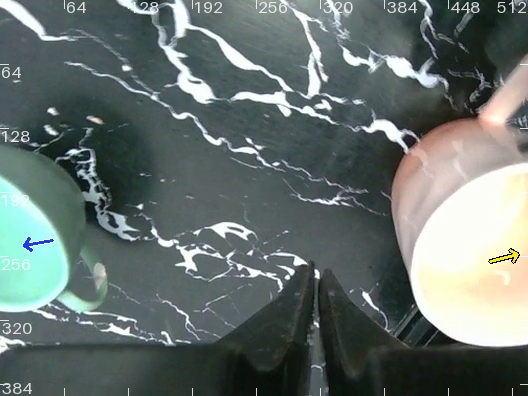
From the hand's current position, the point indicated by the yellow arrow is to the right.
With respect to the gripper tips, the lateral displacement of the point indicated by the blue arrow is 7.0 in to the left.
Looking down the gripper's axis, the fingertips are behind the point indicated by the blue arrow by 2.6 in.
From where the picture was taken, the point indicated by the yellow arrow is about 8.8 in away.
